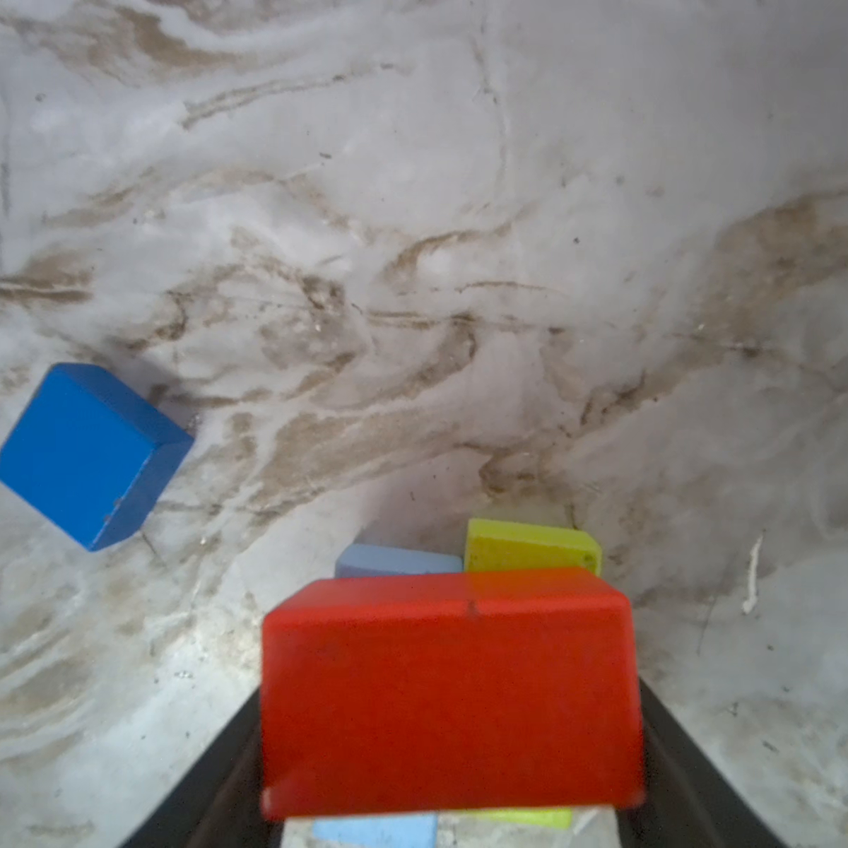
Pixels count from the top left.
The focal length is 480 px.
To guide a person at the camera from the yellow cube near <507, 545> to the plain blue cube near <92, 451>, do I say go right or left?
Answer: left
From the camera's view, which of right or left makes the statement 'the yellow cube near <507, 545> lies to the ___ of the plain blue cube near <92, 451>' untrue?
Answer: left
